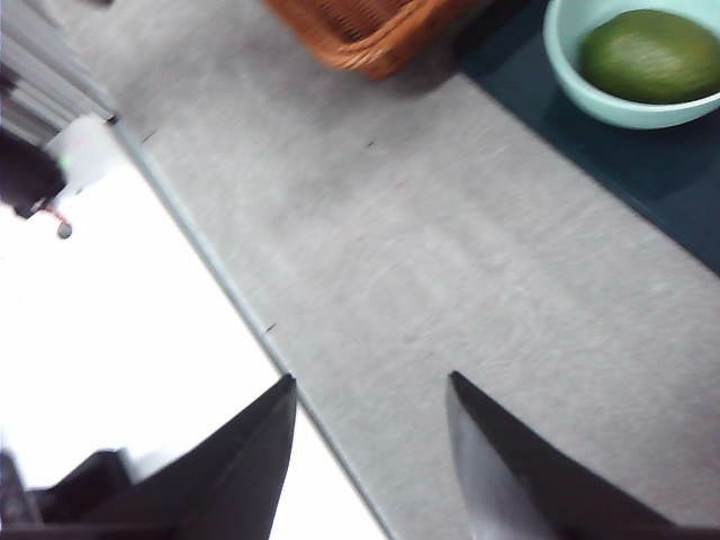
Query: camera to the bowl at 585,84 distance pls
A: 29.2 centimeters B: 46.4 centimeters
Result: A
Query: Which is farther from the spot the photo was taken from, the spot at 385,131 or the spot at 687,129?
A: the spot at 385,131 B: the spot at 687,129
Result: A
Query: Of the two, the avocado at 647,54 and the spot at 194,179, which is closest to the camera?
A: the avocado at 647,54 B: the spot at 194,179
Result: A
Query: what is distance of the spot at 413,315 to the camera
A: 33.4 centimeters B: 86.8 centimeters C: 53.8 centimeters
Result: A
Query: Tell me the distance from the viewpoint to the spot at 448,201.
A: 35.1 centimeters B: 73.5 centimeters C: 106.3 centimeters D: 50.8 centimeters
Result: A
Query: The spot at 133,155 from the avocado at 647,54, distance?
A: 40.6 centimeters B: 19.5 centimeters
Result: A
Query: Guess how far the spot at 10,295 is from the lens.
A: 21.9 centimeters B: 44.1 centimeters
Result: B
